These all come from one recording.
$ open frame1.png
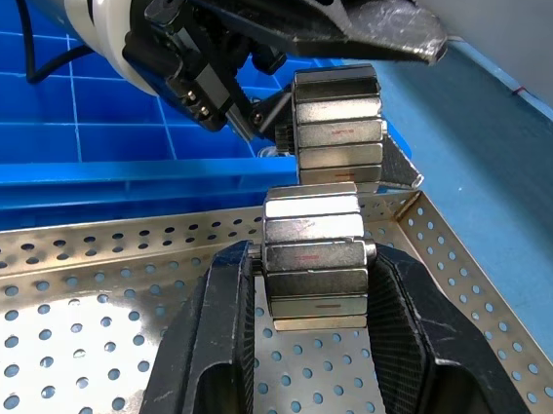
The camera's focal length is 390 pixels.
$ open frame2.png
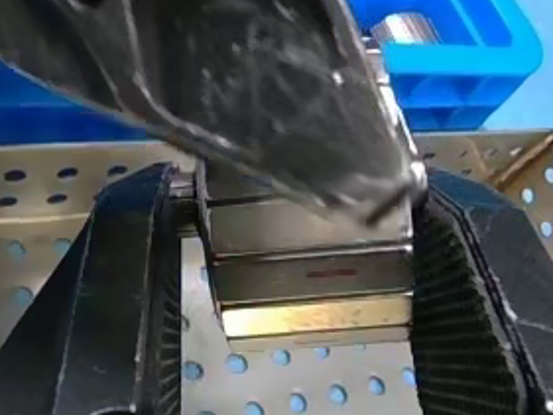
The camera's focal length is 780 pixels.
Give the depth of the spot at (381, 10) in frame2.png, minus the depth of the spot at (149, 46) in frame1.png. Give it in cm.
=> 18.8 cm
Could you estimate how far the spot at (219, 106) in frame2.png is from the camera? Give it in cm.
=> 6.4 cm
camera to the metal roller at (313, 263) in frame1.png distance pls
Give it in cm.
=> 8.2 cm
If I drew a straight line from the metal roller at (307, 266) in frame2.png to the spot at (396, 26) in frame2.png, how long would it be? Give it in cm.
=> 23.0 cm
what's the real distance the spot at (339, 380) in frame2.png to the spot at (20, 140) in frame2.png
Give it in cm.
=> 12.0 cm
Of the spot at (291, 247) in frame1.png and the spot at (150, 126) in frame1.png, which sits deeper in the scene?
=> the spot at (150, 126) in frame1.png
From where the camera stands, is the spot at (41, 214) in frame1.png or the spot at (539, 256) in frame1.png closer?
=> the spot at (41, 214) in frame1.png
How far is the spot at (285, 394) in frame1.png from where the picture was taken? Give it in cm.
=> 21.5 cm
